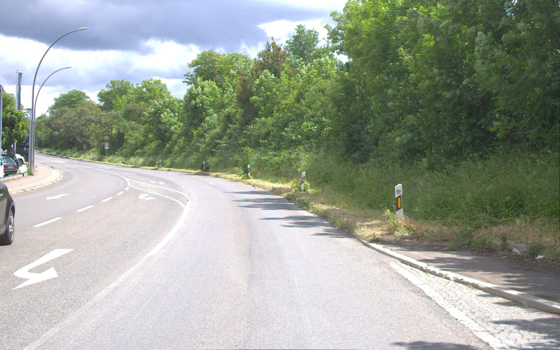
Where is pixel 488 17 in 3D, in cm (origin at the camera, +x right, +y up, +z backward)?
(498, 362, -2372)

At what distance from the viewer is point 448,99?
2694 cm

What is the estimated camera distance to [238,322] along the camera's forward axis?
9.31 meters

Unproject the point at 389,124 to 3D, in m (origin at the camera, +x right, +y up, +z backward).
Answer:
(3.65, 1.53, -32.69)

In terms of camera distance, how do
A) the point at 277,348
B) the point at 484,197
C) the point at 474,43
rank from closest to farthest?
the point at 277,348 < the point at 484,197 < the point at 474,43

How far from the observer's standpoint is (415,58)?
2957 cm

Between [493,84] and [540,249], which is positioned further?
[493,84]

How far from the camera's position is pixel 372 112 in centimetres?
3813

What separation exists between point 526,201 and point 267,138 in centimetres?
5414

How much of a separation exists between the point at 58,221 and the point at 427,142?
9.52 m

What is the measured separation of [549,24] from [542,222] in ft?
17.4

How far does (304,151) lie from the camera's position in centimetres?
5106

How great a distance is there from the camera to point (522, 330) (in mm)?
9181

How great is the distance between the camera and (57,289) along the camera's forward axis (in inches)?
450

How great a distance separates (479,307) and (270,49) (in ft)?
230

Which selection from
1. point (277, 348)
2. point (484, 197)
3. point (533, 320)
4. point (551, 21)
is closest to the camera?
point (277, 348)

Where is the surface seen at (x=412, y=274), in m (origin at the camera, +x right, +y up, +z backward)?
(1.82, -1.38, -13.53)

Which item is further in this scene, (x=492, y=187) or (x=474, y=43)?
(x=474, y=43)

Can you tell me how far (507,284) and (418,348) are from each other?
14.1 ft

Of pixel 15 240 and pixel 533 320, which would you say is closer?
pixel 533 320

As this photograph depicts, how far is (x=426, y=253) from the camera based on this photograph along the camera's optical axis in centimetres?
1586

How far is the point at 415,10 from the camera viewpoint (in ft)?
88.2

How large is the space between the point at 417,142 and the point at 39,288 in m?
16.0
